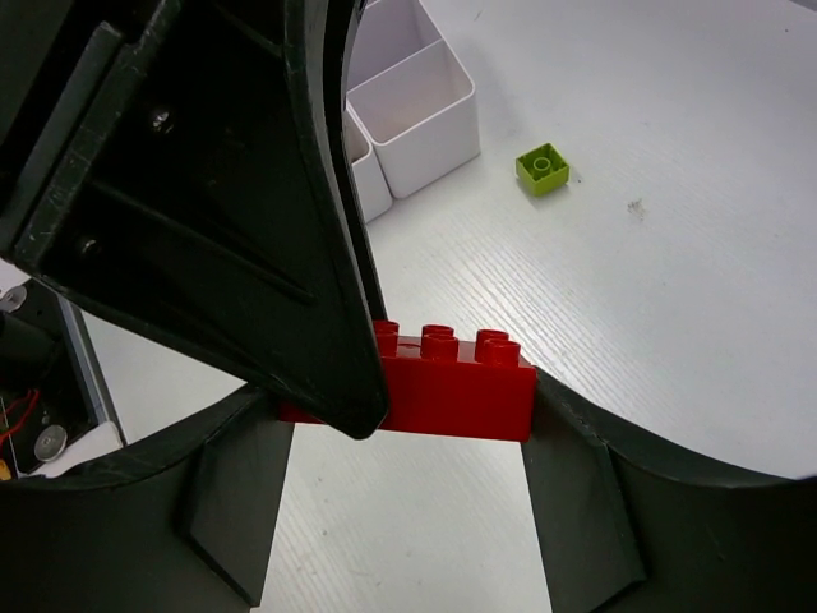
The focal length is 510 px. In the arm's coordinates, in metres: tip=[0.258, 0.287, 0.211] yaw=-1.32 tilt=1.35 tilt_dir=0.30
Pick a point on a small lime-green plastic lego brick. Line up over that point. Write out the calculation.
Small lime-green plastic lego brick: at (543, 167)
Going straight down, the gripper lands at: (404, 374)
Error right in the picture ≈ 0.073 m
Error up in the picture ≈ 0.244 m
Picture right, in the arm's axes = (cos(yaw), sin(yaw)) = (cos(-1.32), sin(-1.32)) = (0.248, -0.969)
Picture up, in the arm's axes = (-sin(yaw), cos(yaw)) = (0.969, 0.248)
Move = error right × picture right + error up × picture up = 0.073 × (0.248, -0.969) + 0.244 × (0.969, 0.248) = (0.255, -0.010) m
Target = tip + move = (0.258, 0.287) + (0.255, -0.010) = (0.513, 0.277) m
Length of the move = √(0.255² + (-0.010)²) = 0.255 m
Lined up already (within 0.02 m)? 0.255 ≥ 0.02, so no
